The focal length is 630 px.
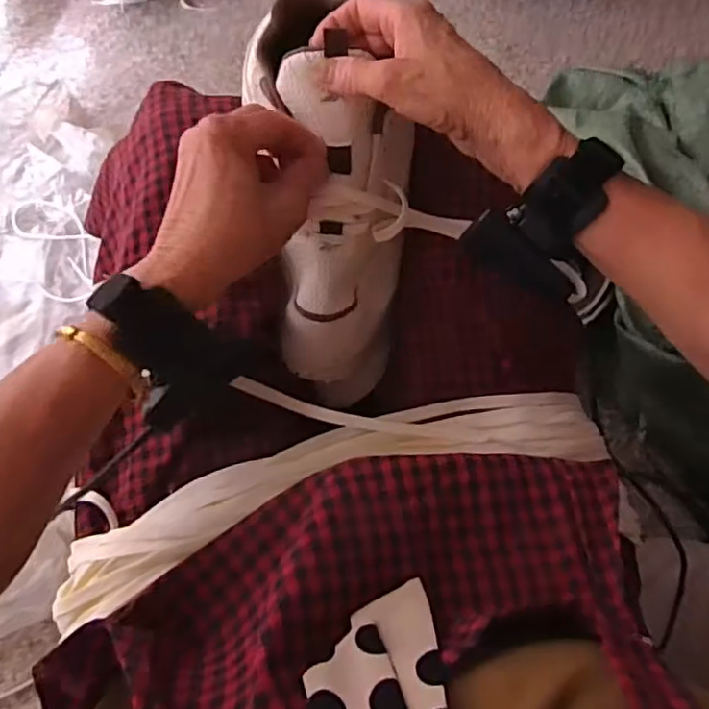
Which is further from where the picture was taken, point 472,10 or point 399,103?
point 472,10

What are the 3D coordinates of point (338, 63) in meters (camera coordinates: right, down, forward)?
(-0.009, -0.173, 0.361)

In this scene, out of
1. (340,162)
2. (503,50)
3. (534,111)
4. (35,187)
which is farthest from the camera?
(503,50)

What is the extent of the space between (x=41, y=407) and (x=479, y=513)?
218mm

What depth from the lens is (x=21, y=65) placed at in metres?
1.014

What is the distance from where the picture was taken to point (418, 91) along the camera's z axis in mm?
330

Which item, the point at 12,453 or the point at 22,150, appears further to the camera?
the point at 22,150

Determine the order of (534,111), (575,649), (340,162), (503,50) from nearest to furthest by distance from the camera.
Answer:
(575,649) → (534,111) → (340,162) → (503,50)

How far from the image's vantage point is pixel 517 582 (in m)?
0.323

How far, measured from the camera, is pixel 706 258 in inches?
11.35

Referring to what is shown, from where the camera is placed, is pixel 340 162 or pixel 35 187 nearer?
pixel 340 162

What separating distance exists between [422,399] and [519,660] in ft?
0.669

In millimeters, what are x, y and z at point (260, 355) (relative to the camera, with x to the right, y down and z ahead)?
(-62, -1, 433)

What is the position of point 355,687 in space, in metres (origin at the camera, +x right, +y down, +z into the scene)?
(0.001, 0.124, 0.252)

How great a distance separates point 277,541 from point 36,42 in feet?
3.475

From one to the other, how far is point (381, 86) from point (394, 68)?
12 mm

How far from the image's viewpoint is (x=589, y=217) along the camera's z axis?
0.317 meters

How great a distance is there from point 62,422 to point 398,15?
27.8 centimetres

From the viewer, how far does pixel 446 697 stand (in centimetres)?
24.5

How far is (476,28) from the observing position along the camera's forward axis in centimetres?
105.5

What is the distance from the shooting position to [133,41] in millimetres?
1045

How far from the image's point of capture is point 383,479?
330 millimetres

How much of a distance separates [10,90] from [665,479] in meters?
1.104
